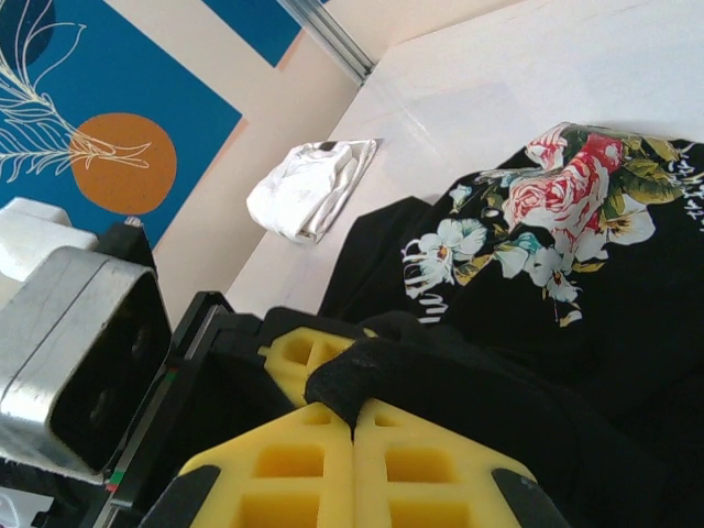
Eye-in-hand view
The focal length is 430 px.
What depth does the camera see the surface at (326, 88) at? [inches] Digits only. 33.6
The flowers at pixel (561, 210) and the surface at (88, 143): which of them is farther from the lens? surface at (88, 143)
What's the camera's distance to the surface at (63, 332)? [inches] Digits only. 3.5
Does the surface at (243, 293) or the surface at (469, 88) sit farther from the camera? surface at (243, 293)
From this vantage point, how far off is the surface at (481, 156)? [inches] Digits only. 17.8
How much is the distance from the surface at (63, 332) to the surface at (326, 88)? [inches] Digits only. 33.4
